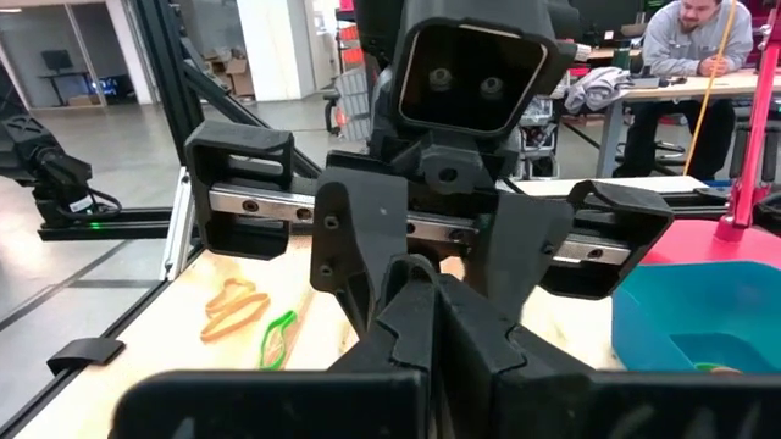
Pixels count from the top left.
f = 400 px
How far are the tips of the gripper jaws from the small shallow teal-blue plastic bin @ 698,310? Around 33.9 cm, I'd say.
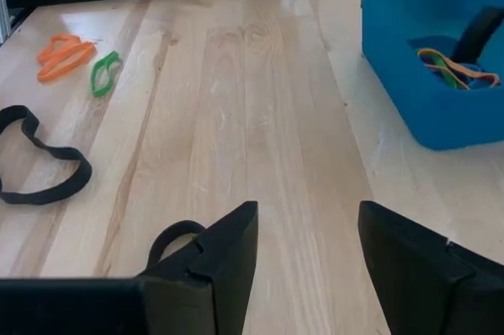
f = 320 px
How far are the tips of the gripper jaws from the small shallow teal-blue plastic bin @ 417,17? Around 33.9 cm, I'd say.
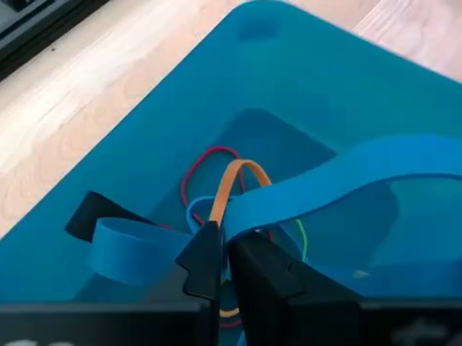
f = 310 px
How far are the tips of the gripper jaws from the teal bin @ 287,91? Around 10.0 cm, I'd say.
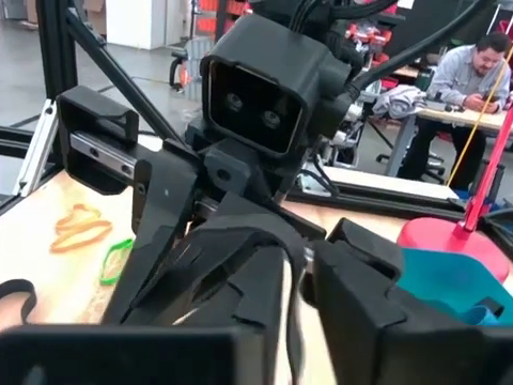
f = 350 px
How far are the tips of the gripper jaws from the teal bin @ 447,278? Around 37.8 cm, I'd say.
